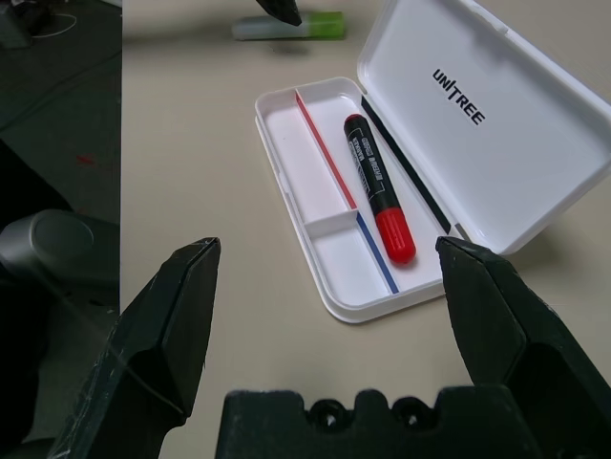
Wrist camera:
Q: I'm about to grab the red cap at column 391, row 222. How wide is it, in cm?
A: Around 1.5 centimeters, I'd say.
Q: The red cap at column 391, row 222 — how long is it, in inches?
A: 1.3 inches, roughly.
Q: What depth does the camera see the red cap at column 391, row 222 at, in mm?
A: It's 222 millimeters away.
